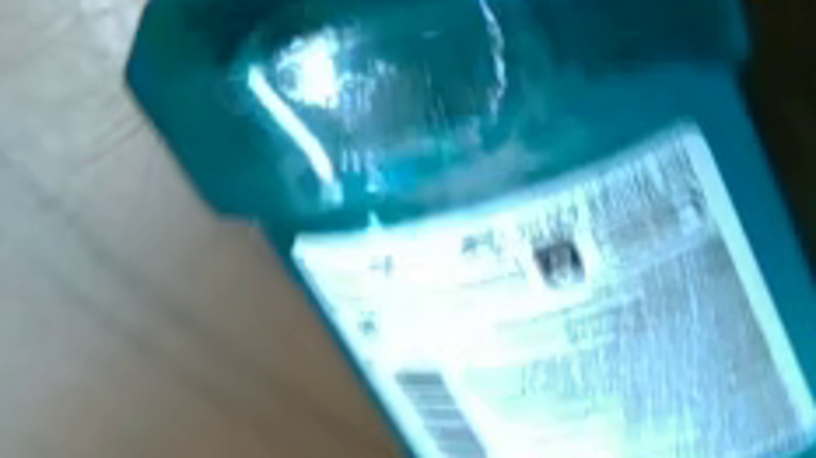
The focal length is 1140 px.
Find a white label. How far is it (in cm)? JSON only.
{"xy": [558, 323], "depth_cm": 14.1}
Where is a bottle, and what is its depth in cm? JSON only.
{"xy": [443, 43], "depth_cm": 12.5}
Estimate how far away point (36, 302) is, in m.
0.214
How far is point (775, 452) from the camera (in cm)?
15.2
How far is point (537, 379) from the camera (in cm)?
14.6
